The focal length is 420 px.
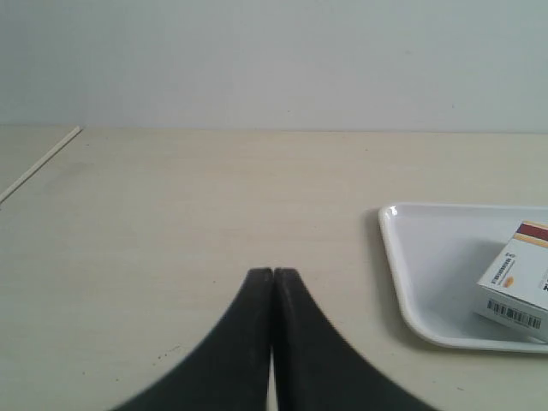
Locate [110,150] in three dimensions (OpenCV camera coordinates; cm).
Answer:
(-25.1, -5.6, 65.5)

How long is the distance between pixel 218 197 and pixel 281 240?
116 millimetres

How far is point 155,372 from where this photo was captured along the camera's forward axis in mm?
320

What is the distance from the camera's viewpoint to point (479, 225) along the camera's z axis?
0.46m

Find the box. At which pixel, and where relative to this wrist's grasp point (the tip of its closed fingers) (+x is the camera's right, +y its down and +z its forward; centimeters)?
(518, 288), offset (19.3, 4.9, 21.8)

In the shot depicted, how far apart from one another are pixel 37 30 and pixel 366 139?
1.730 feet

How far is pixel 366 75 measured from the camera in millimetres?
644

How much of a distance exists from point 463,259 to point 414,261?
0.154 ft

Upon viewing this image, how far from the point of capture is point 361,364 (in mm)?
72

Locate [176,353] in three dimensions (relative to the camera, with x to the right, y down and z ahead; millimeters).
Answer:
(-75, 131, 334)

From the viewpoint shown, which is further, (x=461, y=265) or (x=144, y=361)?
(x=461, y=265)

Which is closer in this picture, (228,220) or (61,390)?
(61,390)

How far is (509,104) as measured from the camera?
0.65 meters

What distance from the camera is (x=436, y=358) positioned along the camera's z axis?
1.061 feet

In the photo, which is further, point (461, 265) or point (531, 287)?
point (461, 265)

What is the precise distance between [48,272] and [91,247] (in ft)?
0.15

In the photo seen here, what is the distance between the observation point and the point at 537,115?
2.163ft

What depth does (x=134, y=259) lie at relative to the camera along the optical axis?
430mm
